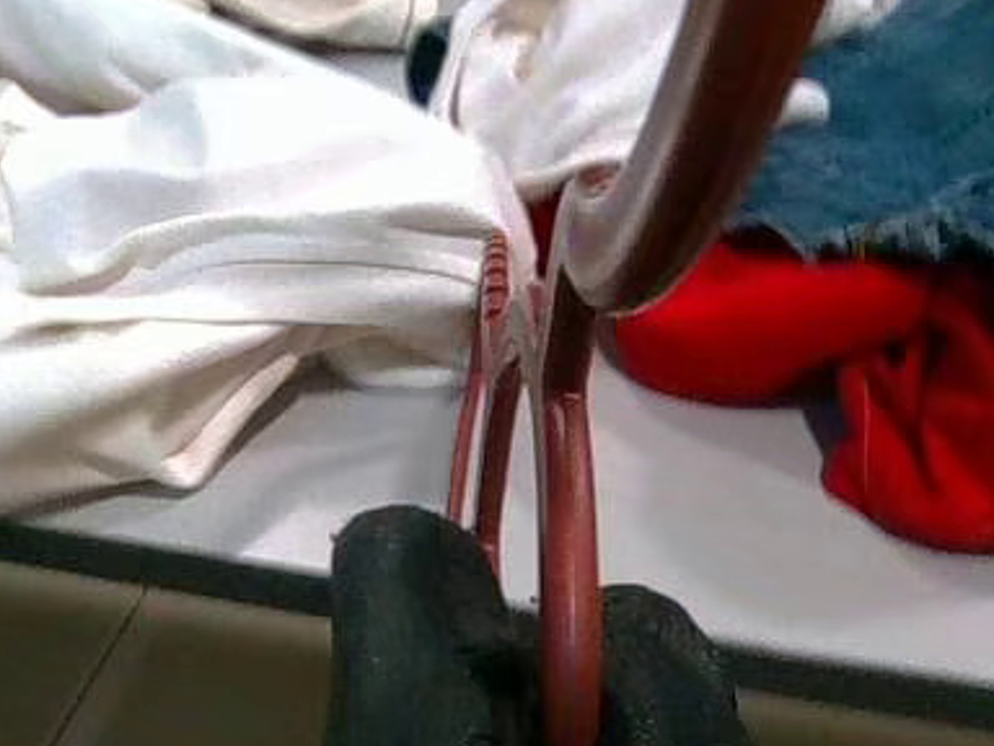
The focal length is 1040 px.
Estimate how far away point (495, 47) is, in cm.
33.1
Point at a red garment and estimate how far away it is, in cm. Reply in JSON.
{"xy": [964, 457], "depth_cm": 24.3}
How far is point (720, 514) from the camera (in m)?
0.262
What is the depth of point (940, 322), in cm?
24.5
